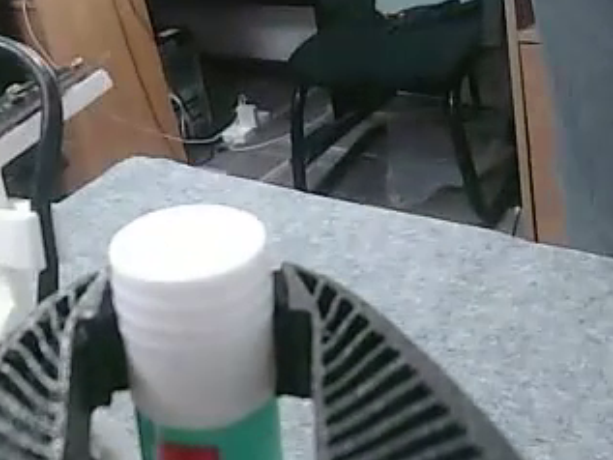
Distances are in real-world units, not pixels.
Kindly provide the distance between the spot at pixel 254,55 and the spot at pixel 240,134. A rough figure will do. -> approx. 31 cm
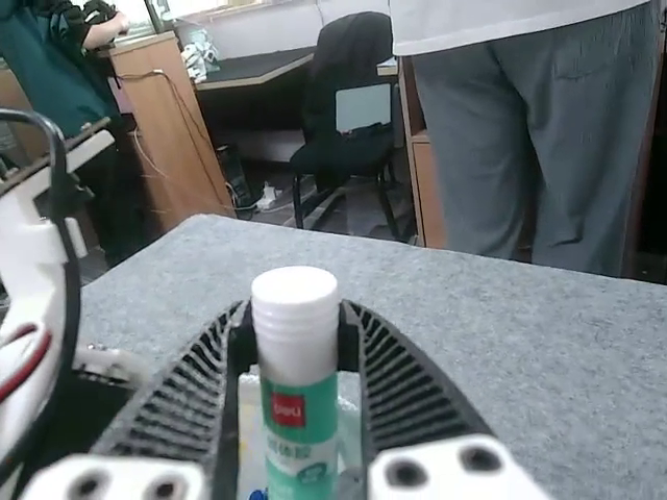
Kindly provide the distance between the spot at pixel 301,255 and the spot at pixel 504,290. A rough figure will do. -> approx. 24 cm
